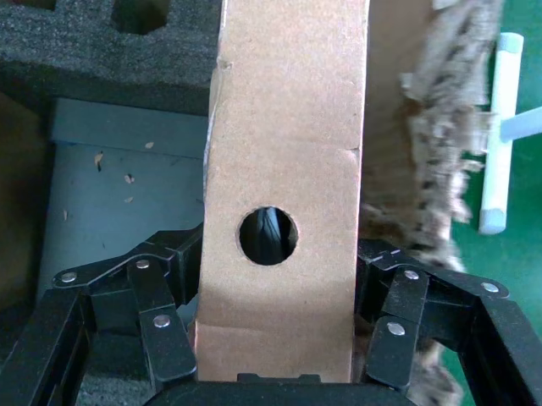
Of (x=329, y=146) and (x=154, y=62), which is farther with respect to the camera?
(x=154, y=62)

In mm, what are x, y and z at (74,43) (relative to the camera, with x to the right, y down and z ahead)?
(-140, -114, 252)

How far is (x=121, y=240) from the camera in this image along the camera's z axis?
1.097 ft

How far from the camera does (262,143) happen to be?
12.1 centimetres

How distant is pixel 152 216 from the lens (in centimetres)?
33.8

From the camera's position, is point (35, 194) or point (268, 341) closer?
point (268, 341)

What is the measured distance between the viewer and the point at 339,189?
0.403 ft

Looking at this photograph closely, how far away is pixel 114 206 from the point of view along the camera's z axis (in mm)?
333

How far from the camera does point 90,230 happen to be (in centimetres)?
33.0

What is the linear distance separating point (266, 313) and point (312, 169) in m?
0.049

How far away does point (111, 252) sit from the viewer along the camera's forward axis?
1.092 ft

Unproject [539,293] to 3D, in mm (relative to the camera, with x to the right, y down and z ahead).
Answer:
(737, 249, 1074)

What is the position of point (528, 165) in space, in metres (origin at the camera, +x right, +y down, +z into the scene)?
(0.703, -0.103, 1.073)

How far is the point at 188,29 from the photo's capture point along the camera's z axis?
263 mm

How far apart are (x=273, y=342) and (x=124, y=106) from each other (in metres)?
0.276

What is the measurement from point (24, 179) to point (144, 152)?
112mm

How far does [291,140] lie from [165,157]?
241 millimetres

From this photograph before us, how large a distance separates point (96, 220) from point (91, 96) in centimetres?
11.1

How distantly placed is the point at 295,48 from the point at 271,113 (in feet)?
0.076

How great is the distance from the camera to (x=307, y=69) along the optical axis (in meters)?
0.123
